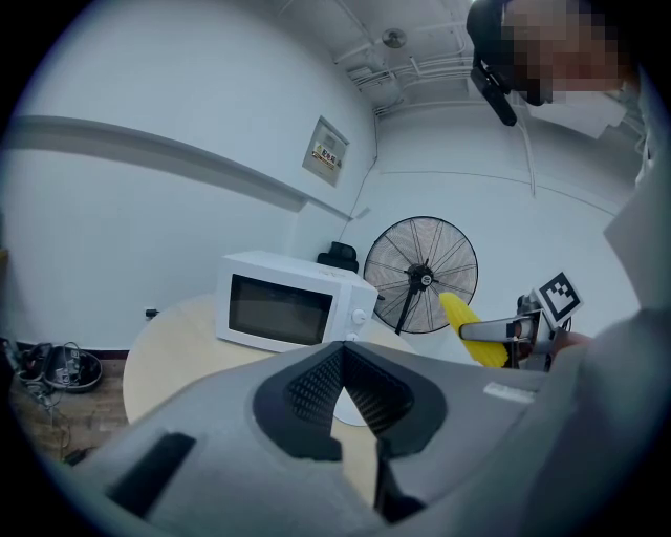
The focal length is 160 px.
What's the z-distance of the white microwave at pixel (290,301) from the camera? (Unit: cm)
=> 40 cm
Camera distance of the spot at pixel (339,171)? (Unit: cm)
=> 150 cm
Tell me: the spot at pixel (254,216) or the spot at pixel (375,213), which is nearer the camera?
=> The spot at pixel (254,216)
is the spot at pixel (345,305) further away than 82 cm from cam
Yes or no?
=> No
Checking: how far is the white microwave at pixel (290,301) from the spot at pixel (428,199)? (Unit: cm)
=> 161 cm
